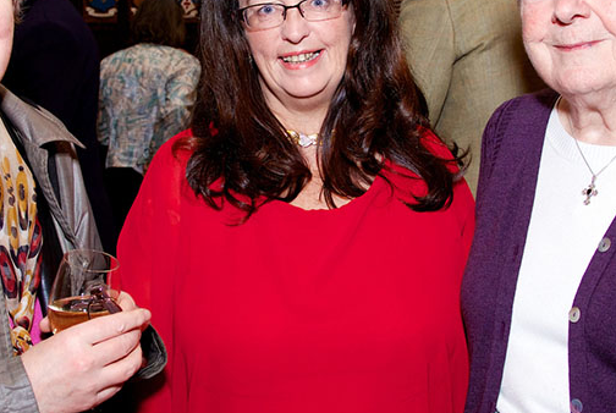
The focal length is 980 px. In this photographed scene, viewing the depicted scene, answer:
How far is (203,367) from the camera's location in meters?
1.71

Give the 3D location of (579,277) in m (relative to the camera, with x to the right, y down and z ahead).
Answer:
(0.43, 0.11, 1.53)

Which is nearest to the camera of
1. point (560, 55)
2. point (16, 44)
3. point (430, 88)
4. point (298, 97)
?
point (560, 55)

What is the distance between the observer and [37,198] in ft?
5.63

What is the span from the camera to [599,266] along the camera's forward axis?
1.47 meters

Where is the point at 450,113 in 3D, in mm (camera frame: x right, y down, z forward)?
(419, -275, 2882)

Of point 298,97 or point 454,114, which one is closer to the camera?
point 298,97

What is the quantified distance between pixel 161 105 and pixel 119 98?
24 cm

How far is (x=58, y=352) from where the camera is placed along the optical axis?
4.41 feet

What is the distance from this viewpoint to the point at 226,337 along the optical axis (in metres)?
1.68

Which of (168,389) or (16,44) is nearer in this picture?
(168,389)

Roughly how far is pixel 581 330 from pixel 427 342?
13.0 inches

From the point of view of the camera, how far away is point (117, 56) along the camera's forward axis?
16.9ft

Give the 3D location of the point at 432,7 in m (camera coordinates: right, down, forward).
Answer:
(0.35, -0.56, 2.78)

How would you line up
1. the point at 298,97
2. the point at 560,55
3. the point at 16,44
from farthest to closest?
1. the point at 16,44
2. the point at 298,97
3. the point at 560,55

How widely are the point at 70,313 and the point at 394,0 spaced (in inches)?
38.3

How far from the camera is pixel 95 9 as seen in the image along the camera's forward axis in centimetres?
646

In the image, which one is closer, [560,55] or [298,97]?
[560,55]

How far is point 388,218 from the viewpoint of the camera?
1773 millimetres

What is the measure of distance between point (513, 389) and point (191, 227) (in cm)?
63

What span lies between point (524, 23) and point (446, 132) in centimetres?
130

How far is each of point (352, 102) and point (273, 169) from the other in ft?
0.81

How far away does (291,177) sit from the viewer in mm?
1795
